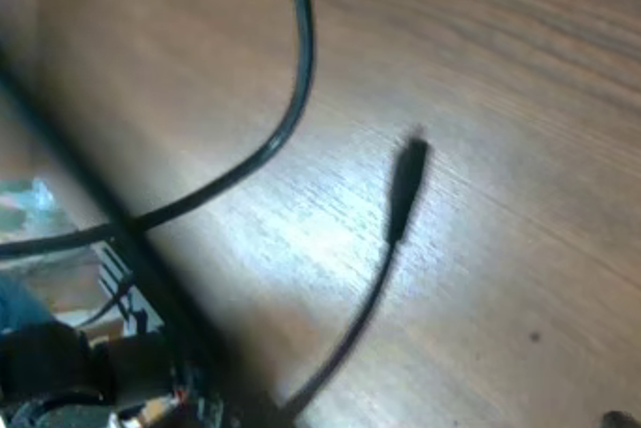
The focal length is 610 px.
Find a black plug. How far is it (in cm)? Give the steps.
Location: (415, 152)
Edges: (391, 243), (417, 136)
Apparent size = √((417 - 391)² + (243 - 136)²) = 110 px
Actual size ≈ 6.9 cm
Depth = focal length × actual size / apparent size = 610 × 6.9 / 110 = 38.3 cm
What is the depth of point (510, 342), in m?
0.324
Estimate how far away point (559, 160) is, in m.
0.294
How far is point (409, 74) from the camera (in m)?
0.359
